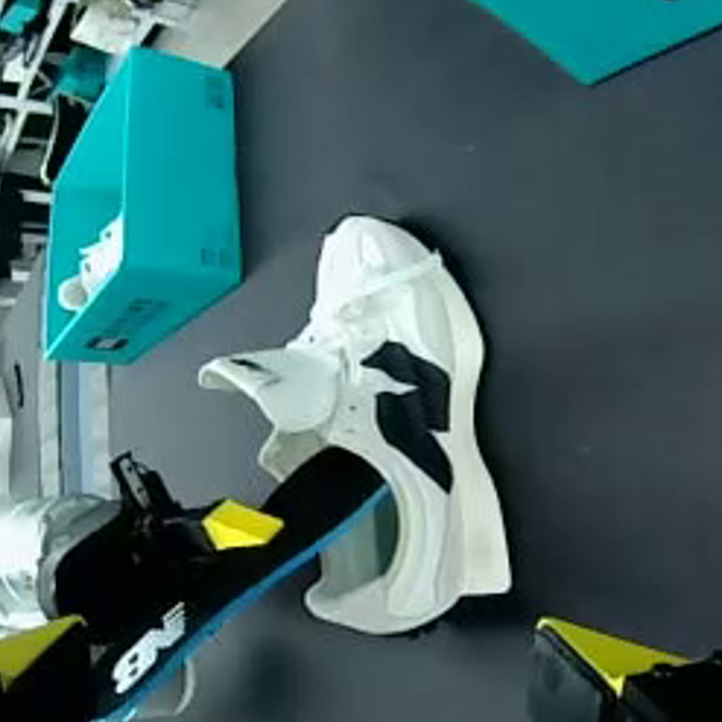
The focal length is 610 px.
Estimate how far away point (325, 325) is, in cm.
38.6
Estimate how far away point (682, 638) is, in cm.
27.1
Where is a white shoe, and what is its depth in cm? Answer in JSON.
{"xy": [375, 381], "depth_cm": 36.5}
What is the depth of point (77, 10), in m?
2.856
